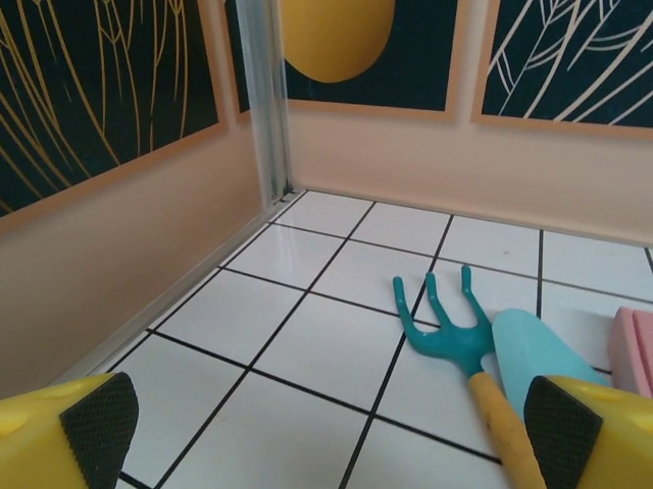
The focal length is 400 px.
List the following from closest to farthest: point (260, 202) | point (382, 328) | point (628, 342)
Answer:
point (628, 342), point (382, 328), point (260, 202)

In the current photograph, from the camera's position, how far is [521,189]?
48.4cm

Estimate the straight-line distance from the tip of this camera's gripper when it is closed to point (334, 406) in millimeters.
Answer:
199

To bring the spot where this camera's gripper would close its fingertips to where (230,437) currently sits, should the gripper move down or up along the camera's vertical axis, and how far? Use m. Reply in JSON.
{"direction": "down", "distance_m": 0.090}

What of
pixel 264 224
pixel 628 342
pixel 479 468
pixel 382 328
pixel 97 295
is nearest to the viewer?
pixel 479 468

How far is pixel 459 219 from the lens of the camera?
0.48 m

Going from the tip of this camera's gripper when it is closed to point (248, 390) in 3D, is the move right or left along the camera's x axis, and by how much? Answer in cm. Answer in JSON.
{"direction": "left", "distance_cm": 5.6}

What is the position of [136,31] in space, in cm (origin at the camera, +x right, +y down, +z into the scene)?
(-17.3, -19.8, 36.6)

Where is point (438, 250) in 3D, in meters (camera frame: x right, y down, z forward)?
(0.122, 0.003, 0.433)

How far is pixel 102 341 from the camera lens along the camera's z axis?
1.234 feet

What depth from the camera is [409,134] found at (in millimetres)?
511

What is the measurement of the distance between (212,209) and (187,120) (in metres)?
0.11

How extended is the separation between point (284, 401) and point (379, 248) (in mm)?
209

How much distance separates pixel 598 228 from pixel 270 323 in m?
0.39

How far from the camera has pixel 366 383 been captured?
11.51 inches

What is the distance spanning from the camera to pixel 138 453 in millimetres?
253

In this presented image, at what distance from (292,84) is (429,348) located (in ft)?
1.31

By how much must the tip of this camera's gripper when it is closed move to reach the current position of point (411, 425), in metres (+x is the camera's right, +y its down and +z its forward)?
(0.056, 0.083, 0.169)

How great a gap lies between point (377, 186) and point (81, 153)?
36.1 centimetres

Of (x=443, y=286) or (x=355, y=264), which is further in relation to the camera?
(x=355, y=264)

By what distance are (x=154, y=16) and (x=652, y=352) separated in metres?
0.49

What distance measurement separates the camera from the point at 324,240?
17.92 inches

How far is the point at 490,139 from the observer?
47.2 cm

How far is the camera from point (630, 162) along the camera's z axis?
0.42 m

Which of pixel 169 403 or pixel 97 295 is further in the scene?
pixel 97 295

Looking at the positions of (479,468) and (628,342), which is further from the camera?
(628,342)

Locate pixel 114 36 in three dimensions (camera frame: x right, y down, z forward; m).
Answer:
(-0.183, -0.184, 0.347)
